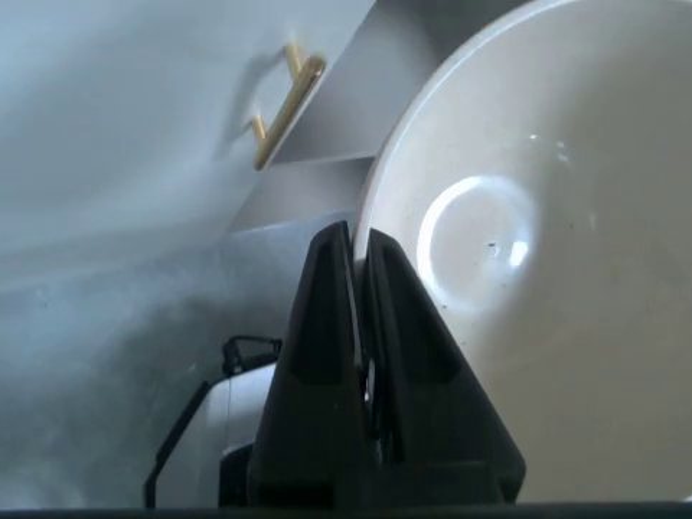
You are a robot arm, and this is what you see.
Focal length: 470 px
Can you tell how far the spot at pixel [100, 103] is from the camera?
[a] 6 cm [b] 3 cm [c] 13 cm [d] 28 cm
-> [d]
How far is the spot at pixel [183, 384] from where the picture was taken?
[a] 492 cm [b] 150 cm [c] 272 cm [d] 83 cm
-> [d]
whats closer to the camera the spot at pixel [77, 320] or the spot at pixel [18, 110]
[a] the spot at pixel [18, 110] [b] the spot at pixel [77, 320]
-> [a]
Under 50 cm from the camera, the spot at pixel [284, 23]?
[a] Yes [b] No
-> [a]
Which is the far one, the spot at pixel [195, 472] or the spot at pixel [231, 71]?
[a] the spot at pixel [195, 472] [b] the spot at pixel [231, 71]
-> [a]
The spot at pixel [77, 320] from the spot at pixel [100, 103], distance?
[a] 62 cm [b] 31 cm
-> [a]
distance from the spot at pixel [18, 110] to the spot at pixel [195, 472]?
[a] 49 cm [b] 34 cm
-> [a]
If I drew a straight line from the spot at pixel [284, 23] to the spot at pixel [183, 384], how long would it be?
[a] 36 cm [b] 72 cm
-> [b]
